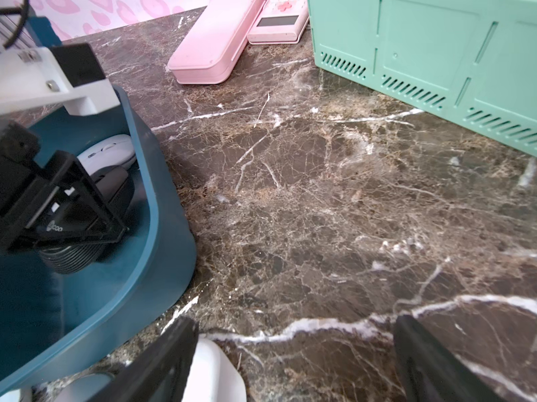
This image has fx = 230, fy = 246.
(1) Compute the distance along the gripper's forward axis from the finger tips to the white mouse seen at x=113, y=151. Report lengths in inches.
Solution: 7.4
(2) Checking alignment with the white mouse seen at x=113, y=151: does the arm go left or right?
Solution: left
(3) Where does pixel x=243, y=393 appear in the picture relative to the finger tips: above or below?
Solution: below
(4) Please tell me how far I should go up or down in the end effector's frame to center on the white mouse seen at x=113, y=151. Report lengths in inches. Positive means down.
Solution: -0.8
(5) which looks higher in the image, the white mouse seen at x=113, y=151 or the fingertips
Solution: the white mouse seen at x=113, y=151
